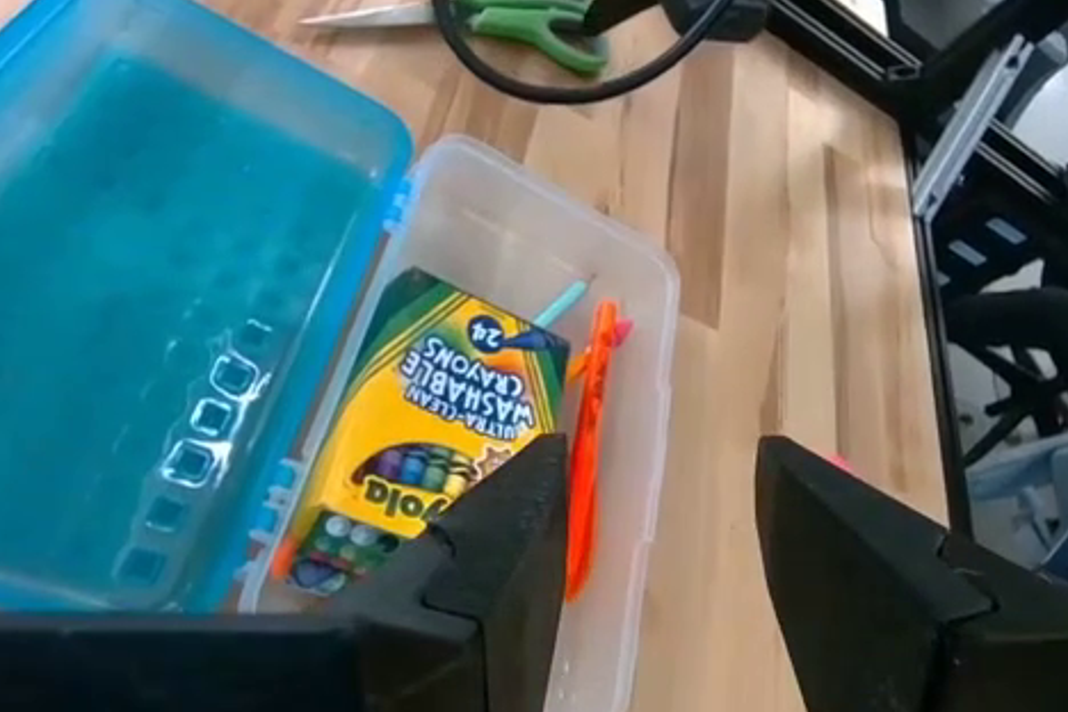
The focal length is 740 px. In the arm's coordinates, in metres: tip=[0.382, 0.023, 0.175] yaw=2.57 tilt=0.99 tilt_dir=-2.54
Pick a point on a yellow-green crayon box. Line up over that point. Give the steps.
Yellow-green crayon box: at (452, 395)
Going straight down, the gripper lands at: (358, 644)
Gap right in the image: about 0.010 m
Gap up in the image: about 0.078 m
Image right, in the arm's axes = (cos(yaw), sin(yaw)) = (cos(2.57), sin(2.57)) = (-0.841, 0.541)
Image up, in the arm's axes = (-sin(yaw), cos(yaw)) = (-0.541, -0.841)
Move = gap right * image right + gap up * image up = 0.010 * (-0.841, 0.541) + 0.078 * (-0.541, -0.841) = (-0.051, -0.060) m
Goal = tip + move = (0.382, 0.023) + (-0.051, -0.060) = (0.331, -0.037) m
Length of the move = sqrt((-0.051)^2 + (-0.060)^2) = 0.079 m
Lined up before the move (within 0.02 m)? 0.079 >= 0.02, so no
